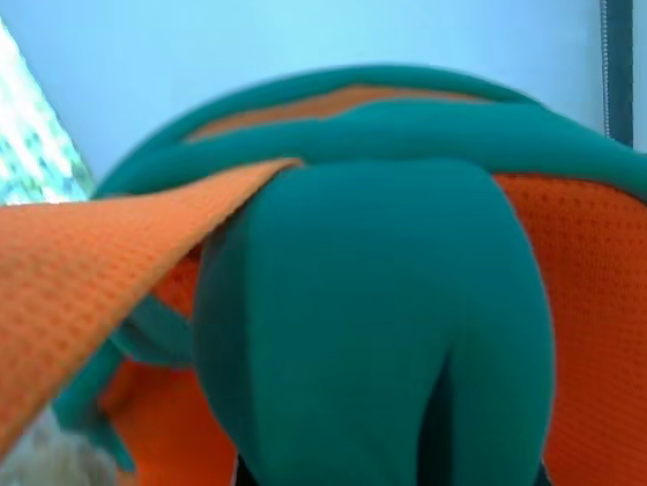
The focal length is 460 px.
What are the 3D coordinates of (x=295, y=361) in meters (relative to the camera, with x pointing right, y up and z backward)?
(-0.004, -0.016, -0.062)

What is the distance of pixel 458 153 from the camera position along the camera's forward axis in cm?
7.4

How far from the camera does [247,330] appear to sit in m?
0.064

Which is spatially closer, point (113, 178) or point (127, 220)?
point (127, 220)

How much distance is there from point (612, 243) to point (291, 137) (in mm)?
58

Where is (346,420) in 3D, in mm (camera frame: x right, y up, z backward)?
(3, -24, -61)

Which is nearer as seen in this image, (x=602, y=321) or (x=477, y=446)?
(x=477, y=446)

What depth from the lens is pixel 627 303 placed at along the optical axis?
0.271 feet

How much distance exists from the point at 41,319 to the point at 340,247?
0.036 metres

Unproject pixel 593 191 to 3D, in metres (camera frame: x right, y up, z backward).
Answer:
(0.046, 0.009, -0.077)

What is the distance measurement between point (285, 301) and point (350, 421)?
0.060ft

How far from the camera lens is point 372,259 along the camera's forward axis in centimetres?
6.2

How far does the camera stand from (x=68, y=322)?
48mm

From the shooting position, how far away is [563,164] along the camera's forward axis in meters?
0.075

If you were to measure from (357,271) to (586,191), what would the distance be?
0.145 ft

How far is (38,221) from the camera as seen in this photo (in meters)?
0.054

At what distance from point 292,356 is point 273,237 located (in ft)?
0.054

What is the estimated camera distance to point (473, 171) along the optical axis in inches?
2.69

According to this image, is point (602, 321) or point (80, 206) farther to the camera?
point (602, 321)

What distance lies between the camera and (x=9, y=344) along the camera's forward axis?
45 mm

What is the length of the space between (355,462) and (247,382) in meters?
0.018
